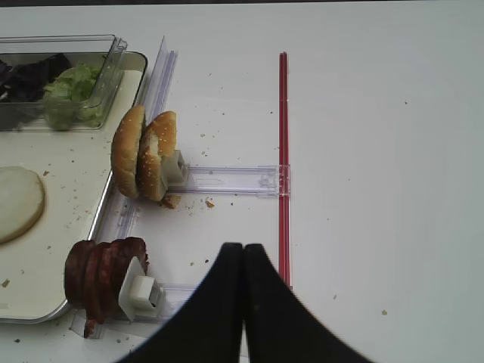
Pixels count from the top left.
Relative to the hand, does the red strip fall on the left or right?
right
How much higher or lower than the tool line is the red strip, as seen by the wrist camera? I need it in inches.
down: 5.5 inches
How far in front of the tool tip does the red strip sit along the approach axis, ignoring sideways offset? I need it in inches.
about 6.9 inches
